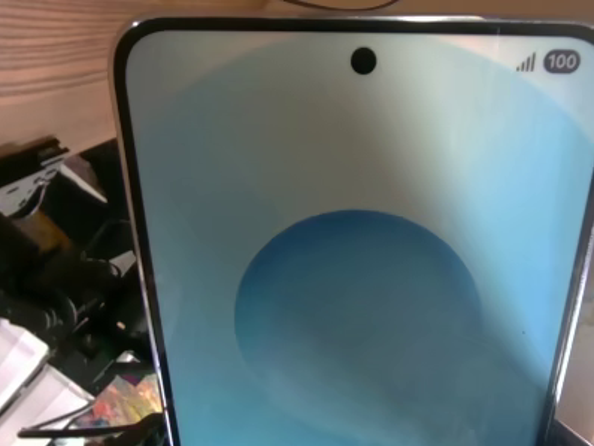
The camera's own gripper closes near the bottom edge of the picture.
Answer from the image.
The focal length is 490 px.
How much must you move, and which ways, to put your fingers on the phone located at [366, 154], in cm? right 0.2cm, then up 5.7cm, then back 0.1cm
